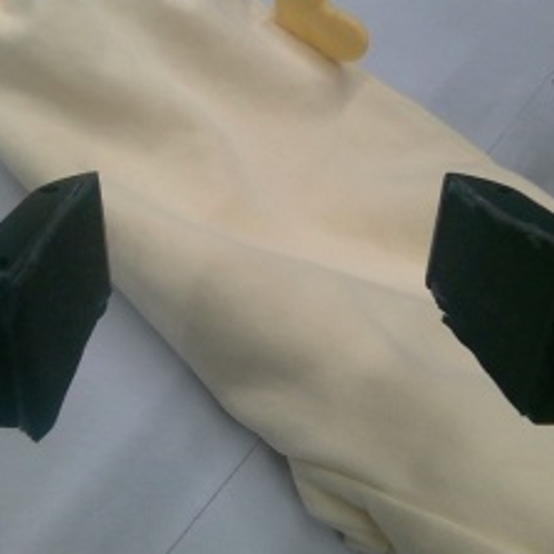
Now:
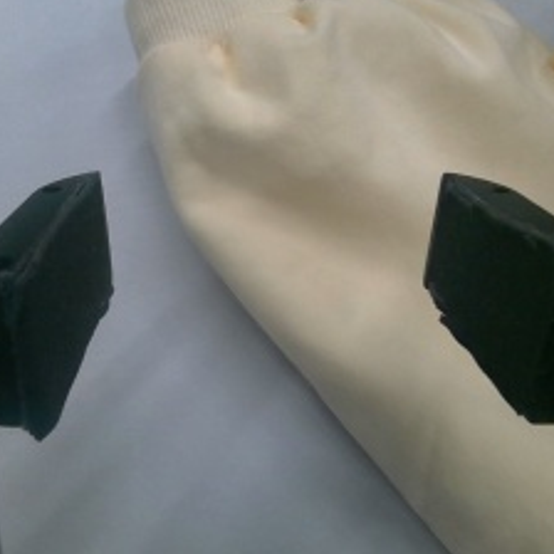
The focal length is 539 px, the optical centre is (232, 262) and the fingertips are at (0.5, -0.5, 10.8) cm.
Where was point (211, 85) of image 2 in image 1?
out of view
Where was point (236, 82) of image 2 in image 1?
[3, 10]
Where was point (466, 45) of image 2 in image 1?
out of view
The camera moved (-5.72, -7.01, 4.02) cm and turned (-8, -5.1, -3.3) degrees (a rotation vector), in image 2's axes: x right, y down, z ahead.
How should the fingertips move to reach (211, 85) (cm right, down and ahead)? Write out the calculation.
Match in image 1: out of view, so can't triangulate
Depth by eye ≈ 13.1 cm
Right of the camera = (x − centre x) × depth / focal length = (211 − 232) × 13.1 / 539 = -0.5 cm
Down from the camera = (y − centre y) × depth / focal length = (85 − 262) × 13.1 / 539 = -4.3 cm
Offset = (right, down, depth) − fingertips = (-0.5, -4.3, 13.1) − (0.5, -0.5, 10.8) = (-1.0, -3.8, 2.3) cm
Between the fingers? no
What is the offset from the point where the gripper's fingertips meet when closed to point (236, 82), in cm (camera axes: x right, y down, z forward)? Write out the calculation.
Match in image 1: (3, 10)
Lens distortion: small
Without the rotation = (3, 10) rotated by (8, 5.1, 3.3) degrees = (59, -91)
Disparity in x = 59 − 236 = -177 px
Pixels from centre = 59 − 232 = -173 px
Depth = (focal length × move right − pixels from centre × move ahead) / disparity = (539 × (-5.72) − (-173) × 4.02) / (-177) = (-3083.08 − (-695.46)) / (-177) = -2387.62 / (-177) = 13.5 cm
Right of the camera = (x − centre x) × depth / focal length = (236 − 232) × 13.5 / 539 = 0.1 cm
Down from the camera = (y − centre y) × depth / focal length = (82 − 262) × 13.5 / 539 = -4.5 cm
Offset = (right, down, depth) − fingertips = (0.1, -4.5, 13.5) − (0.5, -0.5, 10.8) = (-0.4, -4.0, 2.7) cm
Between the fingers? no
